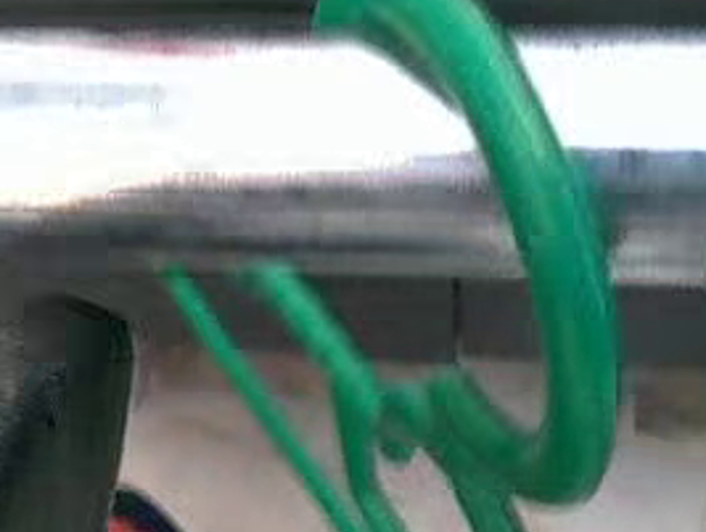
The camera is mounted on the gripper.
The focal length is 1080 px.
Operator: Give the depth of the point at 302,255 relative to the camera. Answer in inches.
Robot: 3.8 inches
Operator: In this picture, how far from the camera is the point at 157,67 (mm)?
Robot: 97 millimetres
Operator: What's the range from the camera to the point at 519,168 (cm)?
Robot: 7.3 centimetres
